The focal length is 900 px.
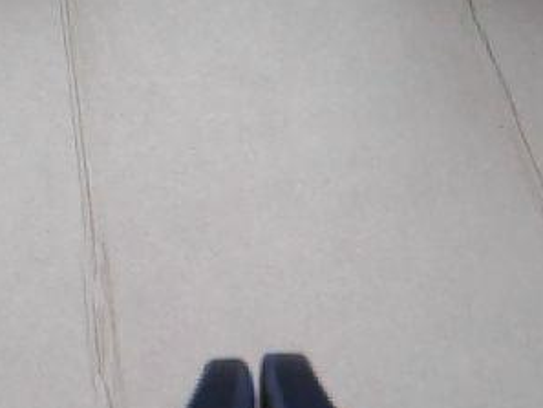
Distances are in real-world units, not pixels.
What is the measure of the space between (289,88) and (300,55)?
19 mm

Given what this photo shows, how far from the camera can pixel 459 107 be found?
1.256ft

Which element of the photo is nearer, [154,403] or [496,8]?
[154,403]

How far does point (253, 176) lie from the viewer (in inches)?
13.92

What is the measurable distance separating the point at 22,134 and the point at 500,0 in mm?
223

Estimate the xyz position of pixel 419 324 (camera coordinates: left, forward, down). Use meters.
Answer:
(-0.053, 0.328, 0.043)

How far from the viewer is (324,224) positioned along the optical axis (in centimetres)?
34.5

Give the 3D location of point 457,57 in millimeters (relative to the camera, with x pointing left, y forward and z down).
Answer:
(-82, 397, -64)

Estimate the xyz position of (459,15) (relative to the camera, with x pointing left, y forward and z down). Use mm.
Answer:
(-85, 411, -85)

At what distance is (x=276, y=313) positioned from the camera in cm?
32.4

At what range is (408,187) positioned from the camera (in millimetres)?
359

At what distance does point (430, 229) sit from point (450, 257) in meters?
0.013

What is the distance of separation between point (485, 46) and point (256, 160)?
0.122m

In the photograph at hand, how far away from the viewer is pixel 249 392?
104mm

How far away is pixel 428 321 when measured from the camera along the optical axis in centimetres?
32.9

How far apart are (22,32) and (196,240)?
0.124m

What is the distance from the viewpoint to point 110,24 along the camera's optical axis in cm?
38.7

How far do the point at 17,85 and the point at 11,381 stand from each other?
0.414 feet

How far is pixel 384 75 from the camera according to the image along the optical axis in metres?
0.388
